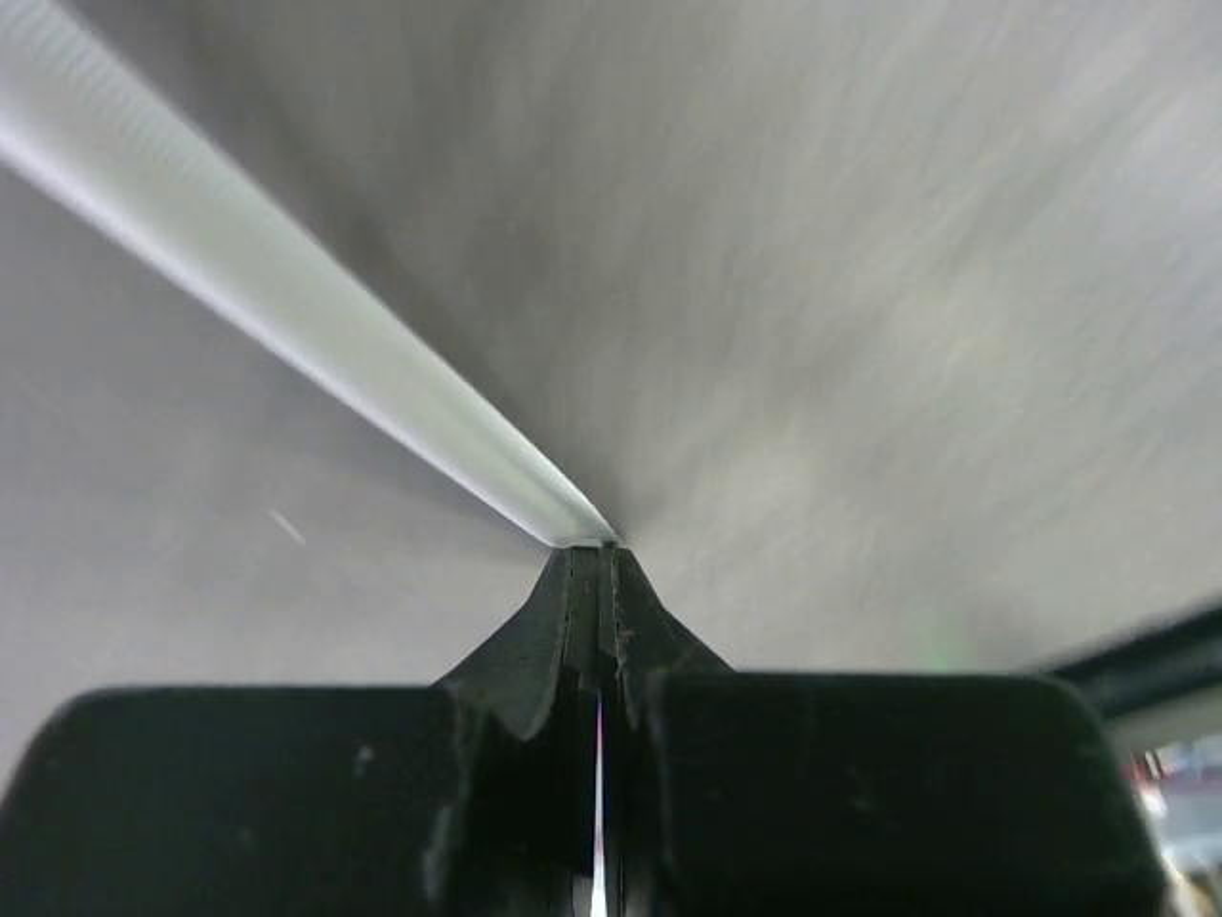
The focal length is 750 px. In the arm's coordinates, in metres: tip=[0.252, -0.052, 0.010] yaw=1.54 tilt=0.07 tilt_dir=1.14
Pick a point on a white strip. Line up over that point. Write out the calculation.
White strip: at (86, 132)
Where the gripper would land: (595, 543)
Offset right in the image ≈ -0.051 m
Offset up in the image ≈ 0.090 m
Image right, in the arm's axes = (cos(yaw), sin(yaw)) = (cos(1.54), sin(1.54)) = (0.031, 1.000)
Image up, in the arm's axes = (-sin(yaw), cos(yaw)) = (-1.000, 0.031)
Move = offset right · image right + offset up · image up = -0.051 · (0.031, 1.000) + 0.090 · (-1.000, 0.031) = (-0.092, -0.048) m
Target = tip + move = (0.252, -0.052) + (-0.092, -0.048) = (0.160, -0.100) m
Length of the move = √((-0.092)² + (-0.048)²) = 0.104 m
Lined up before moving (within 0.02 m)? 0.104 ≥ 0.02, so no
